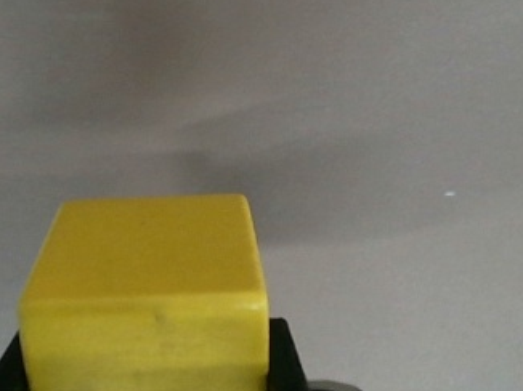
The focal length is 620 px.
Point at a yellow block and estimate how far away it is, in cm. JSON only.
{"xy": [145, 303], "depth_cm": 12.4}
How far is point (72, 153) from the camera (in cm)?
19.4
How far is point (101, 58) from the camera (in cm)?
17.9
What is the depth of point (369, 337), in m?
0.231
